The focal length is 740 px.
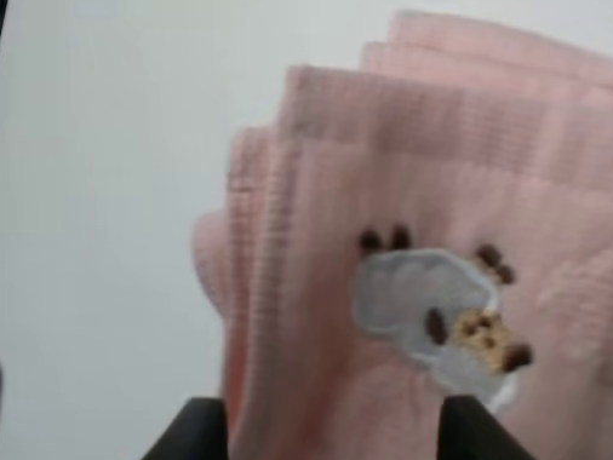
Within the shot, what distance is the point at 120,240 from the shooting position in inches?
12.05

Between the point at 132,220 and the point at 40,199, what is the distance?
0.09 metres

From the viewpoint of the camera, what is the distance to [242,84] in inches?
9.68

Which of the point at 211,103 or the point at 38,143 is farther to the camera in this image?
the point at 38,143

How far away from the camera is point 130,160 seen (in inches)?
11.85

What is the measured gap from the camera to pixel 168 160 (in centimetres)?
28.0

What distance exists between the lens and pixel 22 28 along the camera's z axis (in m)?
0.39

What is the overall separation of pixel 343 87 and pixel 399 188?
0.071ft

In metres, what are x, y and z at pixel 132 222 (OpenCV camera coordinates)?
(-0.070, -0.003, 0.299)

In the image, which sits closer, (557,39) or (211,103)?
(557,39)

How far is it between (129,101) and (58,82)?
69 mm

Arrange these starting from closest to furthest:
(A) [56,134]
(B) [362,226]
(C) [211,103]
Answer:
1. (B) [362,226]
2. (C) [211,103]
3. (A) [56,134]

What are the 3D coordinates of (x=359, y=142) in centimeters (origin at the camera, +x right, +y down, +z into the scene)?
(1.0, -1.7, 13.8)

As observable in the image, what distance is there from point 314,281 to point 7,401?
0.31 metres

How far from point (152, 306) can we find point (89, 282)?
0.06 meters

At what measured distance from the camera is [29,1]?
37.7 cm

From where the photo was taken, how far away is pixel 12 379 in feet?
1.28

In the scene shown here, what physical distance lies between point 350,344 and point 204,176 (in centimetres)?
12.7

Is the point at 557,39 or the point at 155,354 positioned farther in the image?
the point at 155,354

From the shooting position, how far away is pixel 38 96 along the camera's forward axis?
370 mm

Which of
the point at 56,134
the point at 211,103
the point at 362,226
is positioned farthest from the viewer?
the point at 56,134

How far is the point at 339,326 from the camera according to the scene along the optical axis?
15.0cm

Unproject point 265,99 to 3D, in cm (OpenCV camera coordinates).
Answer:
(-1.3, -4.2, 23.6)
